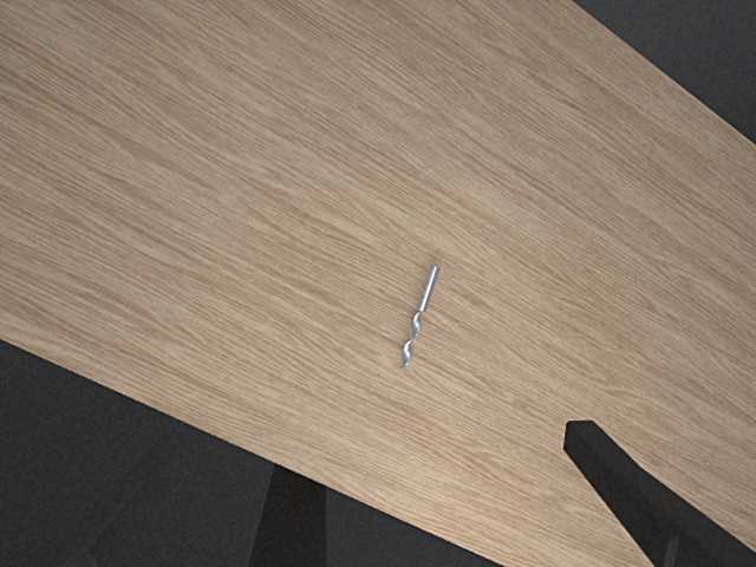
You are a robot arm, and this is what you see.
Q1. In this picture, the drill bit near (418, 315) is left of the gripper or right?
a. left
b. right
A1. b. right

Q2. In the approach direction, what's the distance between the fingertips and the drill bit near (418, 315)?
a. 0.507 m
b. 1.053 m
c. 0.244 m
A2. c. 0.244 m

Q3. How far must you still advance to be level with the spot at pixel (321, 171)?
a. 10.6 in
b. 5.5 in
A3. a. 10.6 in

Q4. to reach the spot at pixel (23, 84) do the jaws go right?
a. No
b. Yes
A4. a. No

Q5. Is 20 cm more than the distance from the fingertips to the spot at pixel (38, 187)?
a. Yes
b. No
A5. b. No

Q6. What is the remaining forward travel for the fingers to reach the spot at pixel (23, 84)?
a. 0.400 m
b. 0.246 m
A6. b. 0.246 m

